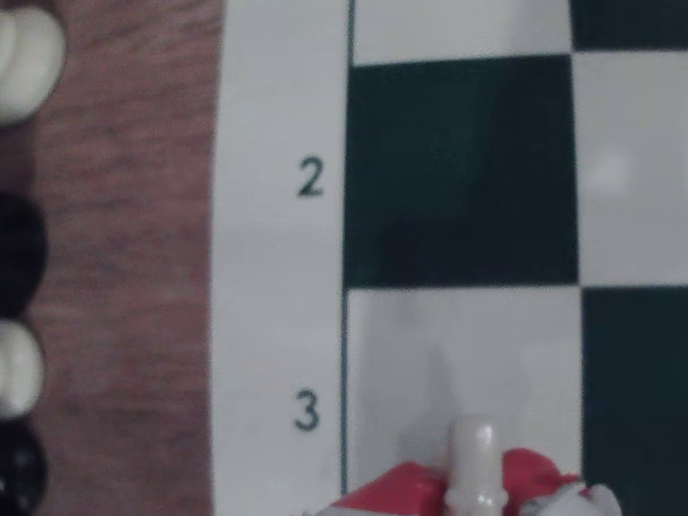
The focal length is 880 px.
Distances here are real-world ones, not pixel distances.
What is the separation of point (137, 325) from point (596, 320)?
0.078 m

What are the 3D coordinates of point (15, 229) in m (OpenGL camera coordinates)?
(-0.062, 0.006, -0.152)

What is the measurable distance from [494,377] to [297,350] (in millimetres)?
32

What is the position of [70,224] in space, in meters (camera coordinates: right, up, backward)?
(-0.052, 0.007, -0.157)

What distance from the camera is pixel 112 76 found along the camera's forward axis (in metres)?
0.159

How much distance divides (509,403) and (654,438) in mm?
23

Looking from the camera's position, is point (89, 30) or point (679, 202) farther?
point (89, 30)

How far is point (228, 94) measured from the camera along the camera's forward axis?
0.150 meters

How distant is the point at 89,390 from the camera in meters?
0.151

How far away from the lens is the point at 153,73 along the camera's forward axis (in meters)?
0.156

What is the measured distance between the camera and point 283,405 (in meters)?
0.139

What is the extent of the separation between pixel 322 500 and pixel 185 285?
43 mm

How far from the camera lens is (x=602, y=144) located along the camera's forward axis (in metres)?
0.131

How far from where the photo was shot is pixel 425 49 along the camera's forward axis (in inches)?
5.55

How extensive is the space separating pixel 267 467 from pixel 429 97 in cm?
6.6

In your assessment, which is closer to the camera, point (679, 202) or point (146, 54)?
point (679, 202)

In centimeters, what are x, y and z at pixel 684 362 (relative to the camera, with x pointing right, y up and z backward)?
(5.1, -1.5, -12.3)

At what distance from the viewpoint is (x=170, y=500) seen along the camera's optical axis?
0.144 metres

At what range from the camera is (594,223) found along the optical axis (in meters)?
0.130
